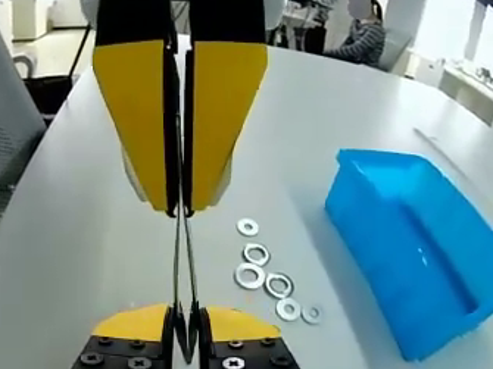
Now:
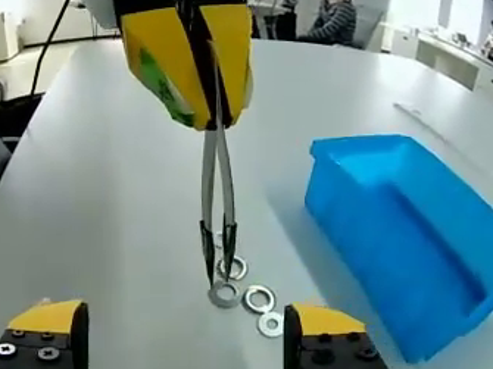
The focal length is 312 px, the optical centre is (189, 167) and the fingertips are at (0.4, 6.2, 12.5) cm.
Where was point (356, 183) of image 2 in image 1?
[376, 193]
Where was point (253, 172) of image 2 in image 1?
[281, 170]
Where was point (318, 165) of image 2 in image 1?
[342, 171]
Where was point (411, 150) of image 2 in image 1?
[426, 171]
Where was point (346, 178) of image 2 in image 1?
[366, 187]
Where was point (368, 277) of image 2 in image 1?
[376, 278]
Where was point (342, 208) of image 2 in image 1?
[357, 213]
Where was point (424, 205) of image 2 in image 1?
[433, 225]
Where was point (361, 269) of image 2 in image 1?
[370, 270]
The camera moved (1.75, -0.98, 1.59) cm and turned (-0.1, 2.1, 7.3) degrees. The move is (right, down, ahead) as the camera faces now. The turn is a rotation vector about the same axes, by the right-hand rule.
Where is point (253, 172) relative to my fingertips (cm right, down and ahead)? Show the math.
Match in image 1: (281, 170)
Lens distortion: too large to triangulate
Estimated depth: about 27.0 cm
Right of the camera: about 5.7 cm
Down from the camera: about 0.5 cm
Offset = (right, down, depth) - fingertips = (5.7, 0.5, 27.0) - (0.4, 6.2, 12.5) = (5.3, -5.7, 14.5) cm
Between the fingers? no
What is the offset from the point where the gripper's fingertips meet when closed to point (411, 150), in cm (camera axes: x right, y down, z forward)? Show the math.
Match in image 1: (426, 171)
Lens distortion: too large to triangulate
Estimated depth: about 23.0 cm
Right of the camera: about 20.1 cm
Down from the camera: about -1.5 cm
Offset = (right, down, depth) - fingertips = (20.1, -1.5, 23.0) - (0.4, 6.2, 12.5) = (19.7, -7.7, 10.5) cm
Between the fingers? no
